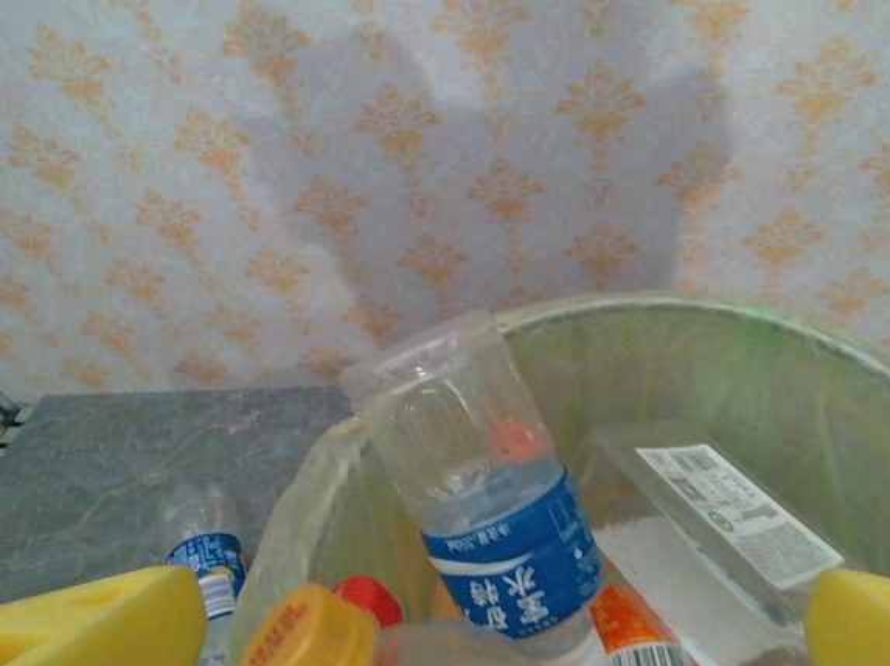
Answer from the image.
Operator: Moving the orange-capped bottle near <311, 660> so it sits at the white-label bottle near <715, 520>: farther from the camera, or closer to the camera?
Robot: farther
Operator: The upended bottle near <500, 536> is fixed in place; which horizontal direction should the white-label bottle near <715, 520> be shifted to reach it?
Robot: left
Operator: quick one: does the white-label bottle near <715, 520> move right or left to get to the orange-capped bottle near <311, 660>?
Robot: left
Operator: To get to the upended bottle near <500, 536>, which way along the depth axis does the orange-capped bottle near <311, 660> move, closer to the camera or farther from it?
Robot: farther
